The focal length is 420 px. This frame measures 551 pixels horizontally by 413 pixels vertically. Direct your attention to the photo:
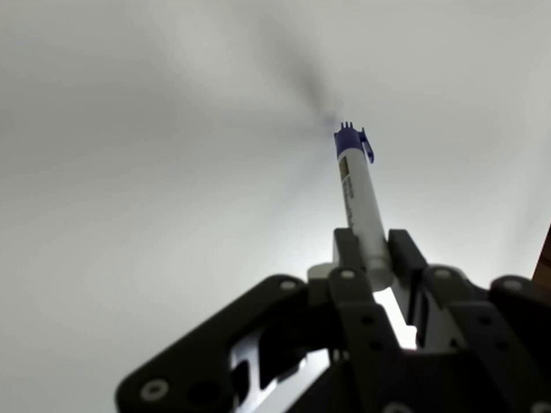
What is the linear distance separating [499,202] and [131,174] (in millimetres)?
360

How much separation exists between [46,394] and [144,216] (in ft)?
0.420

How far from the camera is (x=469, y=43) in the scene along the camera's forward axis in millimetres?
282

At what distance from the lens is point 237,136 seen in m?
0.231

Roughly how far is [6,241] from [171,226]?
7.6cm

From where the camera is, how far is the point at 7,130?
178mm

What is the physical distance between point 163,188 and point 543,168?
395 millimetres

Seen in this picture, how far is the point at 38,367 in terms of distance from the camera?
0.244 m

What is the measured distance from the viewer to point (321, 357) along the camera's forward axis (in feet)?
1.227

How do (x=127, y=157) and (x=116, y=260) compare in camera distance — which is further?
(x=116, y=260)

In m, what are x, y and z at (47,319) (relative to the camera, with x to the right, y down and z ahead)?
(-0.121, 0.060, 0.231)

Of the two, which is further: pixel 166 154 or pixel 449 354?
pixel 166 154

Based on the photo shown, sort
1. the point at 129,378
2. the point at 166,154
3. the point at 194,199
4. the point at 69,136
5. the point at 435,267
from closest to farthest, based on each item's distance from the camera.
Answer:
the point at 129,378 < the point at 435,267 < the point at 69,136 < the point at 166,154 < the point at 194,199

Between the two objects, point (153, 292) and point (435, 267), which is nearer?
point (435, 267)

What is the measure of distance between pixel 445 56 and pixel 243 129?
15.1 centimetres

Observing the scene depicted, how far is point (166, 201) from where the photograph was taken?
23.0cm

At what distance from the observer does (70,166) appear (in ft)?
0.647

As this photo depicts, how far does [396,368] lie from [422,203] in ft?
0.947

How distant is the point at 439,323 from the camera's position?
0.107m

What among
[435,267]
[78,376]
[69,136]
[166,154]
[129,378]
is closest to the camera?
[129,378]

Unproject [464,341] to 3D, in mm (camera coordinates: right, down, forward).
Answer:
(41, 30, 90)

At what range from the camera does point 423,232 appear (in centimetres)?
37.1

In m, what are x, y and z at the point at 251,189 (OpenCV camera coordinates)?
(-0.014, -0.010, 0.253)
